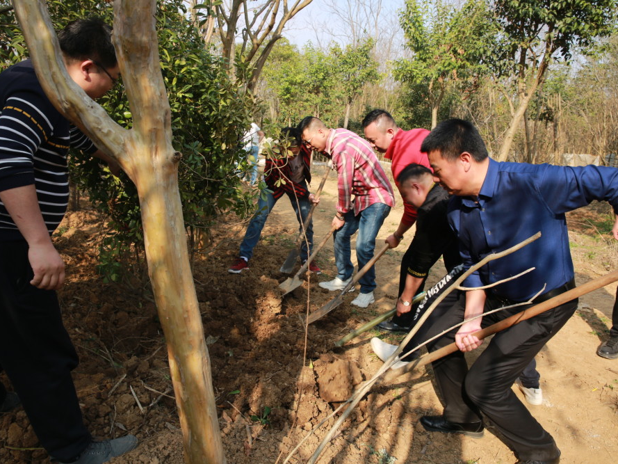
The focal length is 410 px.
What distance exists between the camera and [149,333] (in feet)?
10.7

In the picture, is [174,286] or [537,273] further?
[537,273]

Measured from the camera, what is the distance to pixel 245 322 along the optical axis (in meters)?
3.56

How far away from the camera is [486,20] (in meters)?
10.1

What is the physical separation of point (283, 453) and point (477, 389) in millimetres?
1161

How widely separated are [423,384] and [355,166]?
2117 mm

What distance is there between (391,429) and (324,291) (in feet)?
6.90

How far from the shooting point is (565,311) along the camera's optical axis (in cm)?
217

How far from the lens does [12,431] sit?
2140 millimetres

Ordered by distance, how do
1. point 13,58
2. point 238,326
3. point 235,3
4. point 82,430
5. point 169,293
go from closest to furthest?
point 169,293
point 82,430
point 13,58
point 238,326
point 235,3

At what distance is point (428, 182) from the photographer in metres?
3.11

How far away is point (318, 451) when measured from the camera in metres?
1.39

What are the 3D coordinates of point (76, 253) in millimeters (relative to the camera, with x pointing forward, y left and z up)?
(4254, 2457, -227)

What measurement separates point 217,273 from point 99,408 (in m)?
2.27

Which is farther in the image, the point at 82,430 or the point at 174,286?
the point at 82,430

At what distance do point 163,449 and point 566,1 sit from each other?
10.4m

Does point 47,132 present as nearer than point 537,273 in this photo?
Yes

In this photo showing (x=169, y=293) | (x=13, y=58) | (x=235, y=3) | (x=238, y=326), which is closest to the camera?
(x=169, y=293)

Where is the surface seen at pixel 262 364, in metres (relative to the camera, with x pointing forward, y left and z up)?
(3.02, 0.35, -0.98)

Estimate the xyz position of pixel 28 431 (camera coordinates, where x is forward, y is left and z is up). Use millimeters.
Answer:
(2154, 1498, -1067)

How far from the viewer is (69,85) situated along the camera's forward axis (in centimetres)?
142

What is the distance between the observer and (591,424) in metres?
2.80

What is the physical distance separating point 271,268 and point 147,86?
12.2 ft
